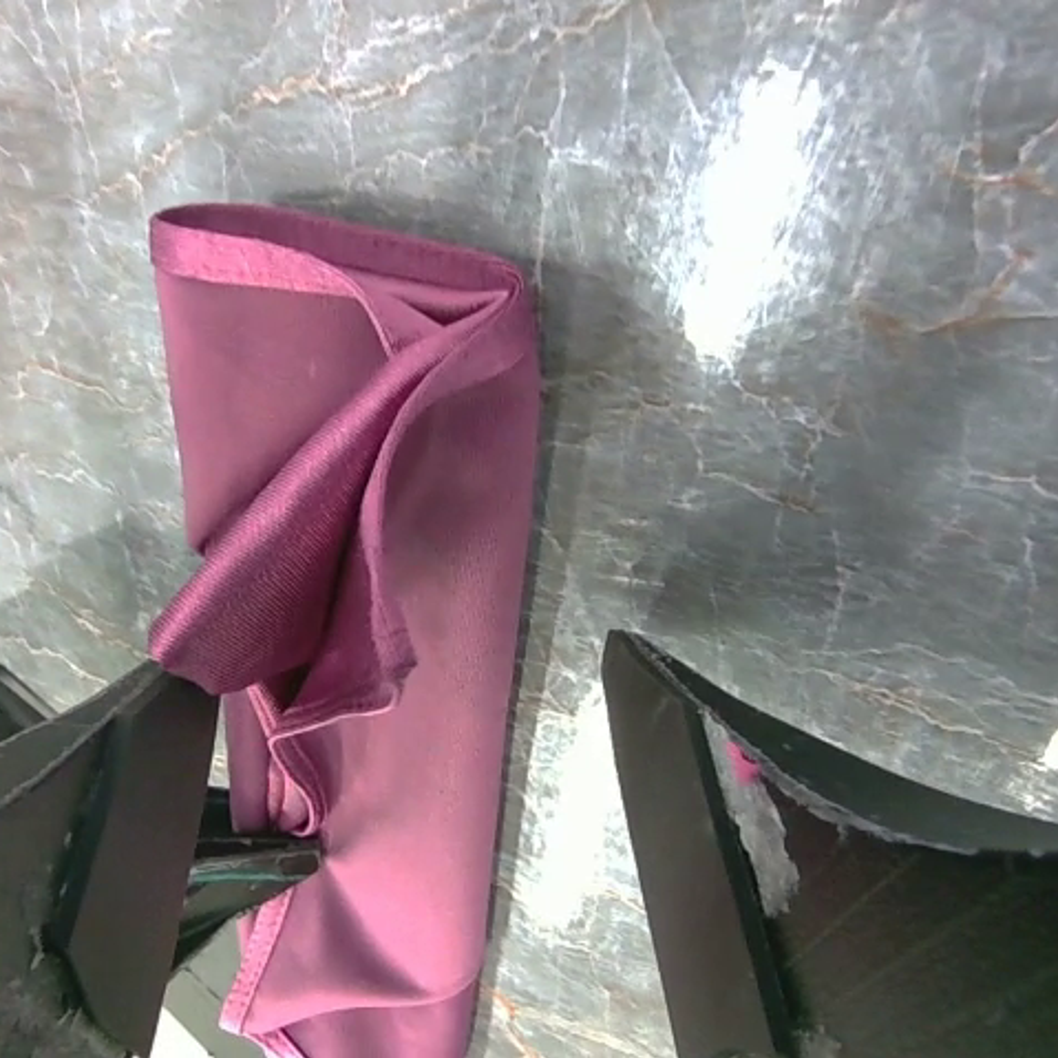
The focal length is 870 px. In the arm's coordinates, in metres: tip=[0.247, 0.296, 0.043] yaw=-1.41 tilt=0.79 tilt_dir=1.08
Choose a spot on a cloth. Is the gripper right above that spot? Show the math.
Cloth: at (427, 506)
Going straight down, the gripper lands at: (455, 622)
Offset right in the picture ≈ 0.000 m
Offset up in the picture ≈ 0.026 m
Picture right, in the arm's axes = (cos(yaw), sin(yaw)) = (cos(-1.41), sin(-1.41)) = (0.160, -0.987)
Picture up, in the arm's axes = (-sin(yaw), cos(yaw)) = (0.987, 0.160)
Move = offset right * picture right + offset up * picture up = 0.000 * (0.160, -0.987) + 0.026 * (0.987, 0.160) = (0.026, 0.004) m
New position = tip + move = (0.247, 0.296) + (0.026, 0.004) = (0.273, 0.300) m
Length of the move = sqrt(0.026^2 + 0.004^2) = 0.026 m
Lined up (within 0.02 m)? 0.026 >= 0.02, so no
